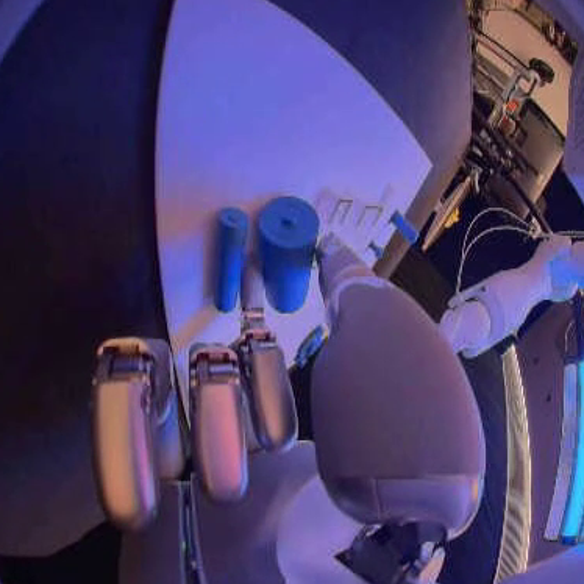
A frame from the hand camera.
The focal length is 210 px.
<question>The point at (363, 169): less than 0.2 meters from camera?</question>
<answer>Yes</answer>
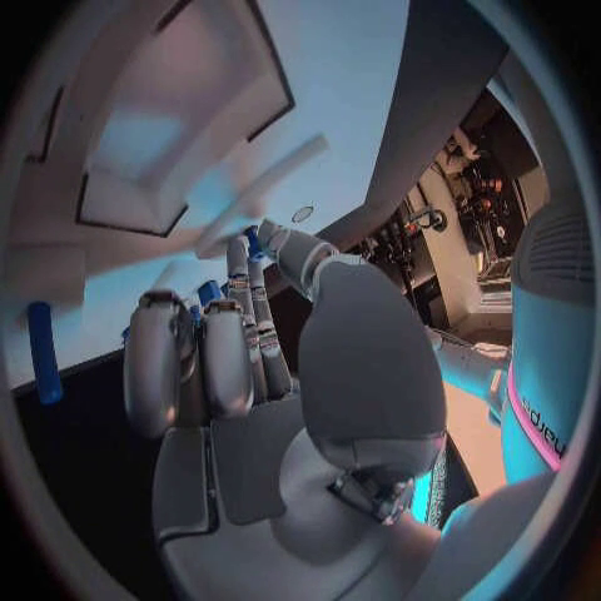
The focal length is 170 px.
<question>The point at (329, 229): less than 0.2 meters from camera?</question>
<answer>No</answer>
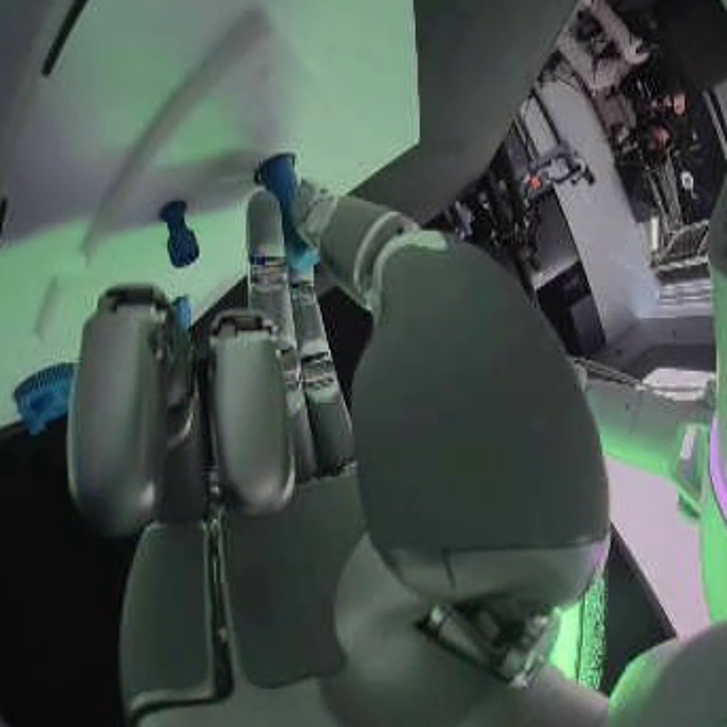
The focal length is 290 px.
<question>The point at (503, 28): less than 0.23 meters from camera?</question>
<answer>Yes</answer>
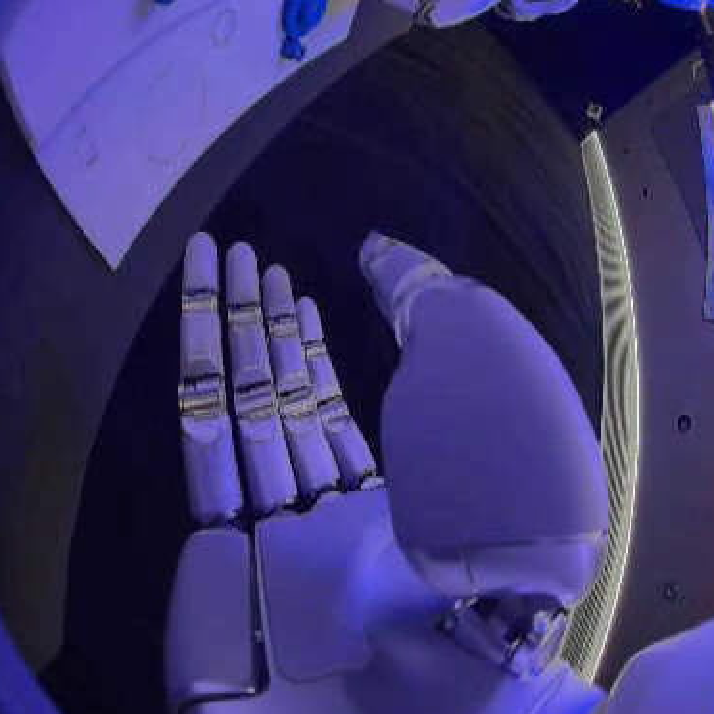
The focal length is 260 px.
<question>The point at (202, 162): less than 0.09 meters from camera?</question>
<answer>No</answer>
